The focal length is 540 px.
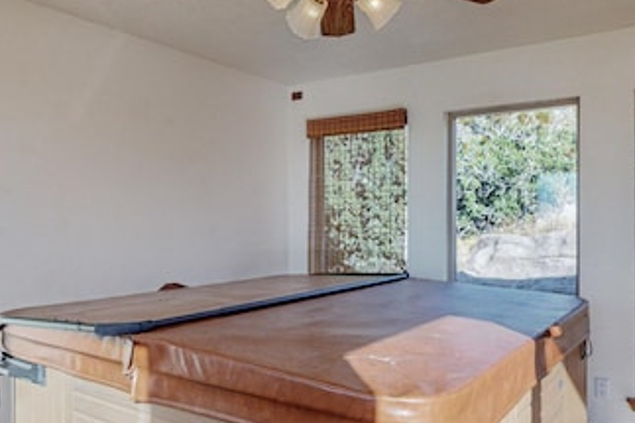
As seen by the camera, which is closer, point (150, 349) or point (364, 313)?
point (150, 349)

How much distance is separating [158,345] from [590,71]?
9.46 feet

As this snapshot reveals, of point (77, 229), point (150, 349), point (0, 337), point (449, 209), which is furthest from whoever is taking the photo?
point (449, 209)

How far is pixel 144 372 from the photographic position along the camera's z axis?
1.51 meters

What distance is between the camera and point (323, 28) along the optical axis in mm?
2081

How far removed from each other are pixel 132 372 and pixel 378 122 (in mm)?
2847

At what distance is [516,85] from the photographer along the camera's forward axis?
3.43m

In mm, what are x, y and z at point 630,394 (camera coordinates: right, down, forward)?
(1784, 1037, 2936)

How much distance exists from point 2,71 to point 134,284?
53.2 inches

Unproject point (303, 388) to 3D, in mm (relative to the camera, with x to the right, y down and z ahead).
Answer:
(-24, 388, 1196)

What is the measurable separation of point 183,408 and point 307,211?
310 centimetres

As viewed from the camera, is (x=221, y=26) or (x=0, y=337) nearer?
(x=0, y=337)

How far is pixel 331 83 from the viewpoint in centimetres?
436

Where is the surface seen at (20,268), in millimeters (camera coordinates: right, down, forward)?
(-1501, 293, 2924)

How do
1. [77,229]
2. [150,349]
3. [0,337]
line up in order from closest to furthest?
[150,349]
[0,337]
[77,229]

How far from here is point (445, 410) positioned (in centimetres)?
110

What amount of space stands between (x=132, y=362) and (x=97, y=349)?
0.18 m

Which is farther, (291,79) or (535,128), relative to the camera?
(291,79)

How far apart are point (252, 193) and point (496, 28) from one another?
214 centimetres

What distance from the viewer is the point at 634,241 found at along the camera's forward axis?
2.95 metres

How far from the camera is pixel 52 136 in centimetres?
307

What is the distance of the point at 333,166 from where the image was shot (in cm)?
437

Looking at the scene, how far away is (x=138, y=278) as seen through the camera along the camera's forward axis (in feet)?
11.3
